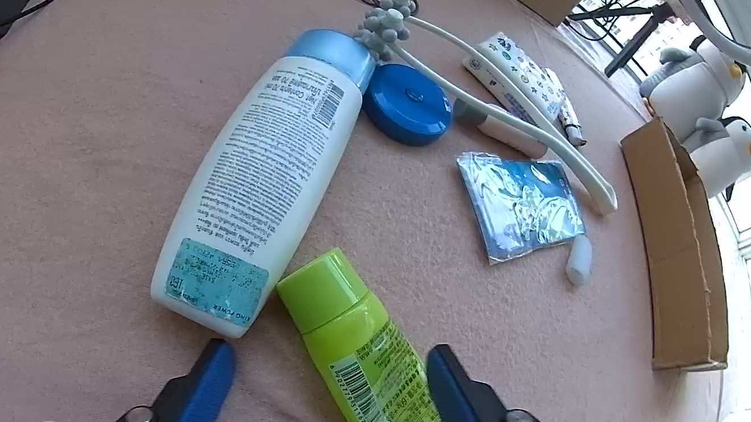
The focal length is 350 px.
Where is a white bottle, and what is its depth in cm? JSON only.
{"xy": [253, 196], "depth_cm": 11.5}
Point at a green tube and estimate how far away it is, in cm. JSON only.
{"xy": [374, 374], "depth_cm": 11.7}
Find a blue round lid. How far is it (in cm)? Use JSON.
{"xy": [406, 104], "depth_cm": 16.6}
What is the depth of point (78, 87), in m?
0.129
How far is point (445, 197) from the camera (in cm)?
17.1
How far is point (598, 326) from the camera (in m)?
0.186
